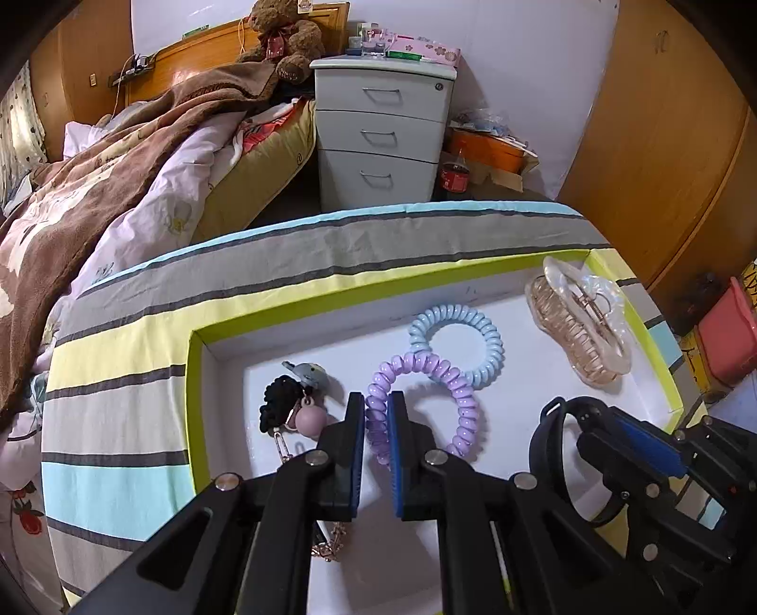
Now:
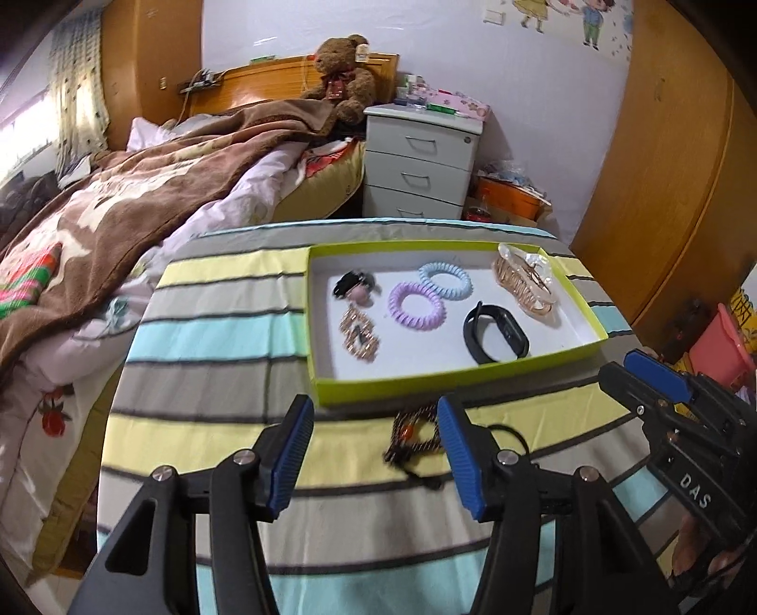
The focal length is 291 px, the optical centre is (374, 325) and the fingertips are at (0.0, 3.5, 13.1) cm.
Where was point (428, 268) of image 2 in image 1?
[427, 321]
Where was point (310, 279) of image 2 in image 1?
[200, 385]
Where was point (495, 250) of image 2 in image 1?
[533, 269]
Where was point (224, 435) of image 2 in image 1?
out of view
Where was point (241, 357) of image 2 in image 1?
[151, 538]
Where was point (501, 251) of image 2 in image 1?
[551, 277]
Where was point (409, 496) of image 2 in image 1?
out of view
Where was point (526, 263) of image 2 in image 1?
[584, 292]
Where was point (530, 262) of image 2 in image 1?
[589, 291]
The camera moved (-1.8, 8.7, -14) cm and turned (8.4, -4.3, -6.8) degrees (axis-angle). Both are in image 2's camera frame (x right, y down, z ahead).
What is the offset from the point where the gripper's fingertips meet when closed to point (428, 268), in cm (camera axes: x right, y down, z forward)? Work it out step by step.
Match in image 1: (427, 321)
Lens distortion: small
Corrected for the turn = (427, 321) rotated by (-8.4, 4.3, 6.8) degrees = (448, 372)
Shift in y = 372 - 268 = 104 px
Pixels from centre = 372 - 325 = 47 px
Depth = (focal length * move down - pixels from centre * move ahead) / shift = (291 * 8.7 - 47 * (-14)) / 104 = (2531.7 - (-658)) / 104 = 3189.7 / 104 = 30.7 cm
Right of the camera: about 5.9 cm
Down from the camera: about -6.1 cm
Offset = (right, down, depth) - fingertips = (5.9, -6.1, 30.7) - (0.0, 3.5, 13.1) = (5.9, -9.6, 17.6) cm
Between the fingers? no
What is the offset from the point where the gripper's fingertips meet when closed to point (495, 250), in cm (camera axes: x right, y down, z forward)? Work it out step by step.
Match in image 1: (533, 269)
Lens distortion: large, but it has little effect on this depth
Corrected for the turn = (533, 269) rotated by (-8.4, 4.3, 6.8) degrees = (564, 332)
Shift in y = 332 - 250 = 82 px
Pixels from centre = 332 - 325 = 7 px
Depth = (focal length * move down - pixels from centre * move ahead) / shift = (291 * 8.7 - 7 * (-14)) / 82 = (2531.7 - (-98)) / 82 = 2629.7 / 82 = 32.1 cm
Right of the camera: about 14.6 cm
Down from the camera: about -9.0 cm
Offset = (right, down, depth) - fingertips = (14.6, -9.0, 32.1) - (0.0, 3.5, 13.1) = (14.6, -12.5, 19.0) cm
Between the fingers? no
